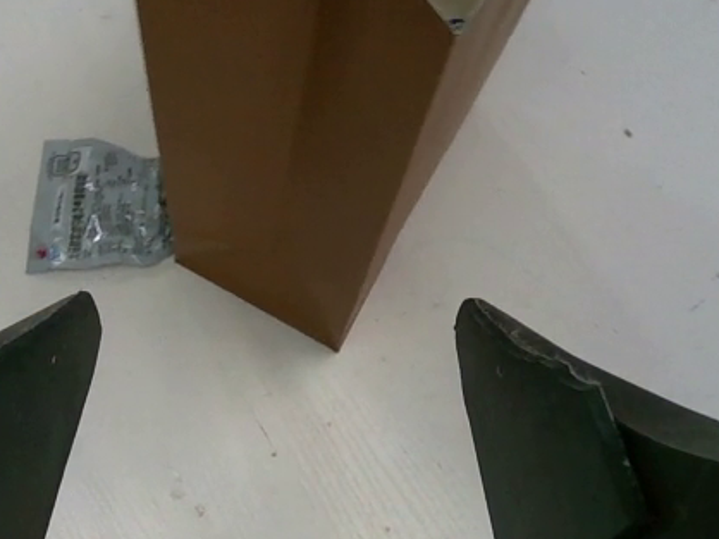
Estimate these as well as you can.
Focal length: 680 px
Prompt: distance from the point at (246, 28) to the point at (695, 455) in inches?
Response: around 6.7 inches

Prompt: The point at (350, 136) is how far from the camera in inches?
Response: around 8.6 inches

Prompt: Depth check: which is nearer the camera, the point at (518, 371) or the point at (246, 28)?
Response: the point at (518, 371)

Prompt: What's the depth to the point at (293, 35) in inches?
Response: around 7.9 inches

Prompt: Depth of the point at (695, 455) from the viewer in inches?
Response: around 2.8 inches

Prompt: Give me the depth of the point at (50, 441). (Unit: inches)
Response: around 4.7 inches

